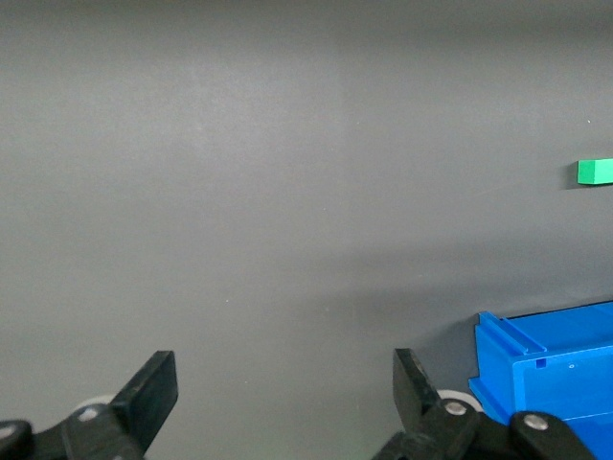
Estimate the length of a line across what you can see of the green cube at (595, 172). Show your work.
True size: about 3.5 cm
Edge pixels: (595, 160), (595, 184)
Size in pixels = 184 - 160 = 24 px
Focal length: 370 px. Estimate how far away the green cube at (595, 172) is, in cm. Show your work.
Distance from the camera = focal length * true size / size in pixels = 370 * 3.5 / 24 = 54.0 cm
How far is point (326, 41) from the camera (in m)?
0.528
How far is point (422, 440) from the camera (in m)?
0.087
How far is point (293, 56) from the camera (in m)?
0.530
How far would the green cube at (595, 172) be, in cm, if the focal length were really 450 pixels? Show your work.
Distance from the camera = focal length * true size / size in pixels = 450 * 3.5 / 24 = 65.6 cm
